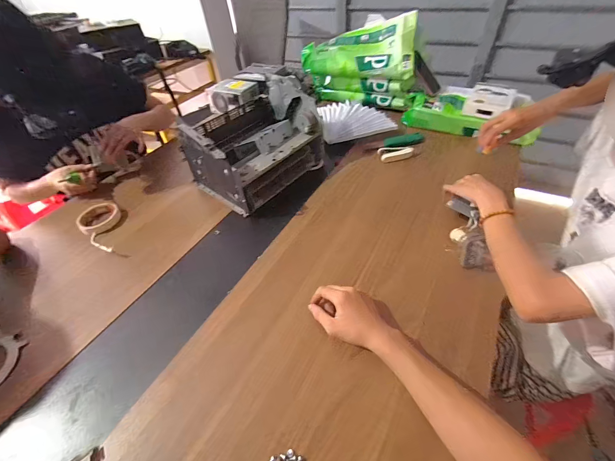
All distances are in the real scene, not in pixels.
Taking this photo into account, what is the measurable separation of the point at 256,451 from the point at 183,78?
2.157m

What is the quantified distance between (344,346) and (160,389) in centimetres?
28.7

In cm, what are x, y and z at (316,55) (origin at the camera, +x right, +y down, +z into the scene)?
(3.2, -64.0, 102.7)

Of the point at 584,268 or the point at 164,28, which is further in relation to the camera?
the point at 164,28

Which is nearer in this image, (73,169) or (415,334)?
(415,334)

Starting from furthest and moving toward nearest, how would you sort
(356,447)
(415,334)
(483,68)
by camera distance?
(483,68)
(415,334)
(356,447)

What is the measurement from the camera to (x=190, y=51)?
1.923 meters

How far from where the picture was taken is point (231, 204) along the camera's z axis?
67.8 cm

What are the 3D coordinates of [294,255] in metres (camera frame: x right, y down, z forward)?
(-0.027, 0.052, 0.581)

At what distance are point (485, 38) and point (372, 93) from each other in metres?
1.042

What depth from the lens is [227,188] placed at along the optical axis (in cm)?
64.8

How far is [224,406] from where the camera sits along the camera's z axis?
1.333 feet

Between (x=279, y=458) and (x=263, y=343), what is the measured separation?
0.153 m

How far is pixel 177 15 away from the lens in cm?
219.0

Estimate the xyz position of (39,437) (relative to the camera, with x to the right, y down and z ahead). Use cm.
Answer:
(-37.3, 28.9, 39.4)

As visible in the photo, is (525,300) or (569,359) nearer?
(525,300)

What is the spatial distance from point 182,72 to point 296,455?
86.08 inches

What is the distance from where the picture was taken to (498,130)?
57.7 cm

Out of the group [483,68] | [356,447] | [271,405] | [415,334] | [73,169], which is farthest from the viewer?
[483,68]

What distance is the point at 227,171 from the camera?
60.2cm

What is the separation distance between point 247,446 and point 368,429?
0.525 ft

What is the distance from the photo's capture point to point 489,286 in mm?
486

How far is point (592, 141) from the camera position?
639mm
